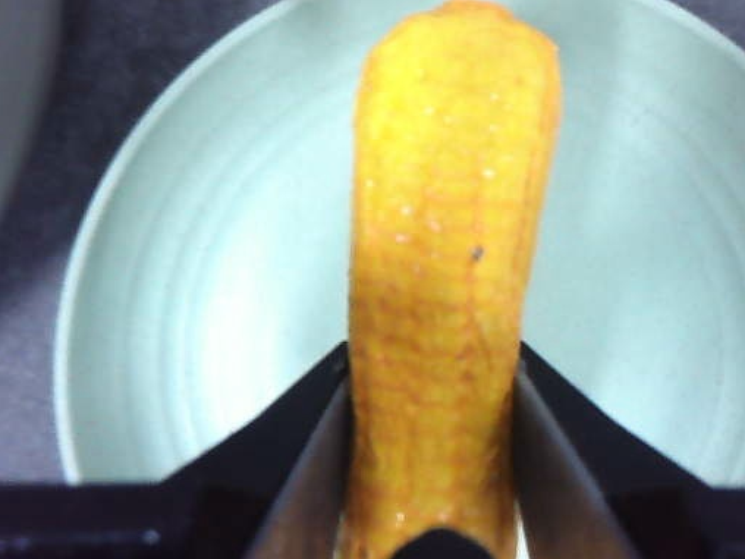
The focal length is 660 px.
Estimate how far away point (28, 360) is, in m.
0.193
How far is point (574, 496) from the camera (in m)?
0.088
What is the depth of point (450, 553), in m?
0.090
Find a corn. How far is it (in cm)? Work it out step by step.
Pixel: (449, 278)
Opposite edges: (349, 290), (523, 297)
Apparent size = √((523 - 349)² + (297 - 290)²) = 174 px
True size ≈ 2.9 cm
Depth = focal length × true size / apparent size = 660 × 2.9 / 174 = 11.0 cm
